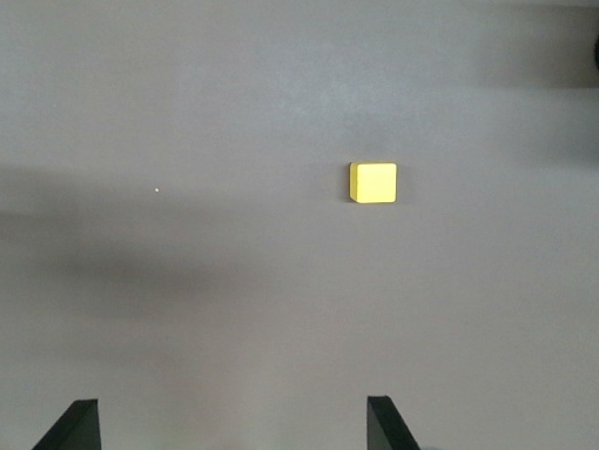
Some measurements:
The width across the yellow block at column 371, row 179 works out to 2.3 inches.
The range from the camera to the yellow block at column 371, row 179 is 22.8 inches.
